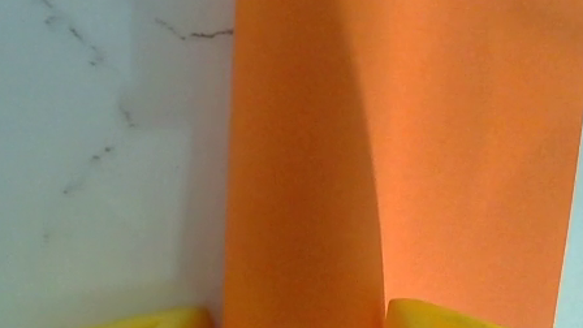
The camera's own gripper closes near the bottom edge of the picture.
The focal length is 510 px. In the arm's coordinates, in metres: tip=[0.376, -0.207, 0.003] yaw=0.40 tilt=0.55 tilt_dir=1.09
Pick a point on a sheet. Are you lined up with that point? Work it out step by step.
Sheet: pixel (418, 90)
Spot straight below the gripper: (291, 324)
Gap right in the picture ≈ 0.024 m
Gap up in the picture ≈ 0.043 m
Picture right, in the arm's axes = (cos(yaw), sin(yaw)) = (cos(0.40), sin(0.40)) = (0.921, 0.389)
Picture up, in the arm's axes = (-sin(yaw), cos(yaw)) = (-0.389, 0.921)
Move = gap right × picture right + gap up × picture up = 0.024 × (0.921, 0.389) + 0.043 × (-0.389, 0.921) = (0.005, 0.049) m
Goal = tip + move = (0.376, -0.207) + (0.005, 0.049) = (0.381, -0.158) m
Distance to move = √(0.005² + 0.049²) = 0.049 m
Lined up (within 0.02 m)? 0.049 ≥ 0.02, so no
